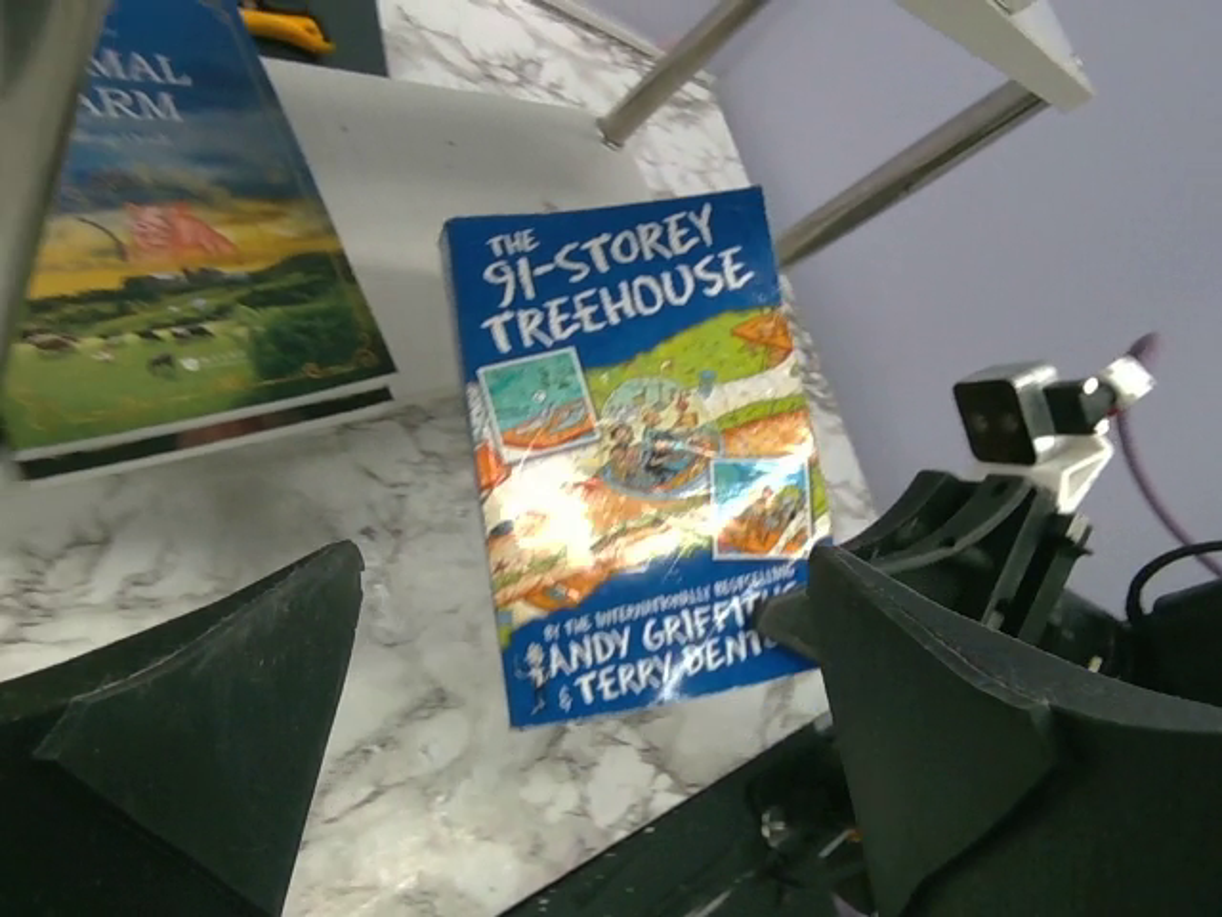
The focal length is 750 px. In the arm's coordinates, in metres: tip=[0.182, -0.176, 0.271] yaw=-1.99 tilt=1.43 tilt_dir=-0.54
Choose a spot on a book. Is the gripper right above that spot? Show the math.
Book: pixel (655, 495)
Spot straight below the gripper: (209, 735)
Offset right in the picture ≈ 0.089 m
Offset up in the picture ≈ 0.071 m
Picture right, in the arm's axes = (cos(yaw), sin(yaw)) = (cos(-1.99), sin(-1.99)) = (-0.407, -0.913)
Picture up, in the arm's axes = (-sin(yaw), cos(yaw)) = (0.913, -0.407)
Move = offset right * picture right + offset up * picture up = 0.089 * (-0.407, -0.913) + 0.071 * (0.913, -0.407) = (0.029, -0.110) m
Target = tip + move = (0.182, -0.176) + (0.029, -0.110) = (0.211, -0.286) m
Length of the move = sqrt(0.029^2 + (-0.110)^2) = 0.114 m
Lined up (within 0.02 m)? 0.114 >= 0.02, so no
